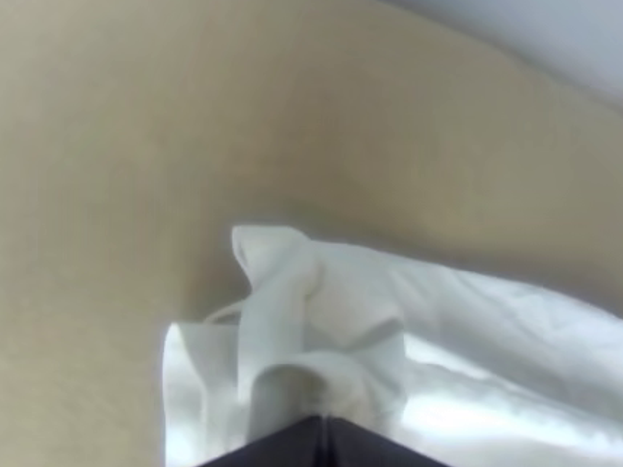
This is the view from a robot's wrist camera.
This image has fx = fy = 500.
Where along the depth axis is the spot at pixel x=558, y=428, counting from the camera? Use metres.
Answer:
roughly 0.200m
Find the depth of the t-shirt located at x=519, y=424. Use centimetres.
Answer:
roughly 19.1cm
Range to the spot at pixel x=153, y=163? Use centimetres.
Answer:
roughly 17.0cm
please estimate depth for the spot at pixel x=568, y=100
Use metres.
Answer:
roughly 0.417m
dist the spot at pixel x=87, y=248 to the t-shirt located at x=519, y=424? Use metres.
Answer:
roughly 0.182m
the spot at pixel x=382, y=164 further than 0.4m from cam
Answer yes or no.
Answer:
no
